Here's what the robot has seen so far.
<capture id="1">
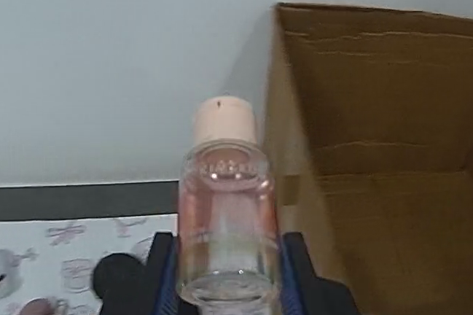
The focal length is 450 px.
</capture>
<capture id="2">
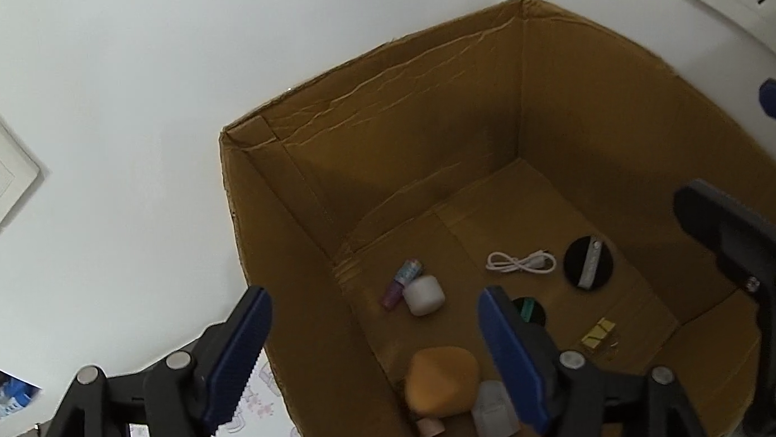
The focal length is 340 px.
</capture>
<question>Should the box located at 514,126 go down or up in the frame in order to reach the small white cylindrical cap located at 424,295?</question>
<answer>down</answer>
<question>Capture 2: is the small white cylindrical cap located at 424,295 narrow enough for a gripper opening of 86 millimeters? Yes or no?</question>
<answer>yes</answer>
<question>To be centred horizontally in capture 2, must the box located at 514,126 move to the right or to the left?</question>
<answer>left</answer>
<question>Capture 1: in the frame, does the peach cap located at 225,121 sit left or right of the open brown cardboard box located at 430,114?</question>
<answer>left</answer>
